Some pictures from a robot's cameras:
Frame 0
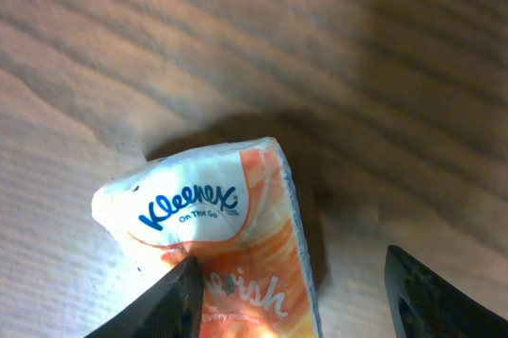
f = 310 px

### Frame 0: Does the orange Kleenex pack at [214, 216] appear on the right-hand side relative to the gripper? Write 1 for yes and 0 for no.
0

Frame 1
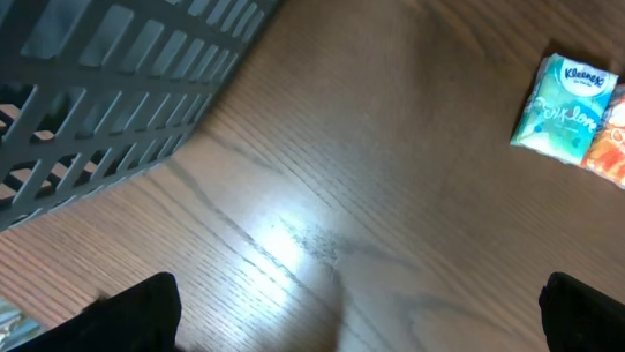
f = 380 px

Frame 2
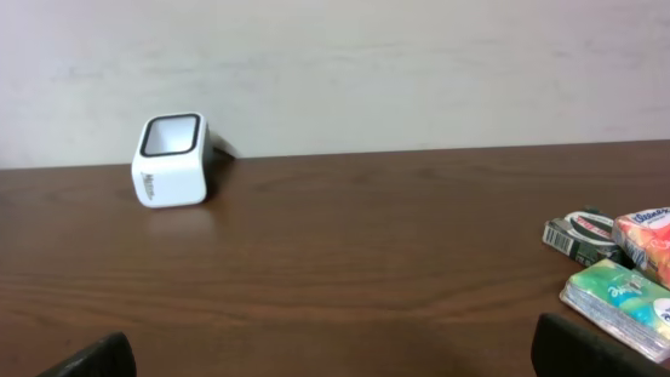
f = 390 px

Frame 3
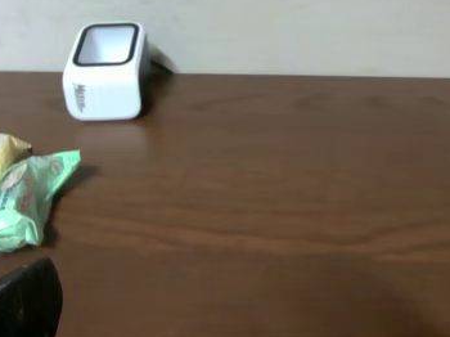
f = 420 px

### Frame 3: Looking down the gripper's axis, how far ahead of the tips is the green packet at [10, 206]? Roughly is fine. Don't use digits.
Nineteen centimetres

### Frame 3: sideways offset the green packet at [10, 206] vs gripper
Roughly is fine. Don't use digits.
Left by nineteen centimetres

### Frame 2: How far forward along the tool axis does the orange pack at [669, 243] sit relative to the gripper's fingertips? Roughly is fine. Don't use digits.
Nineteen centimetres

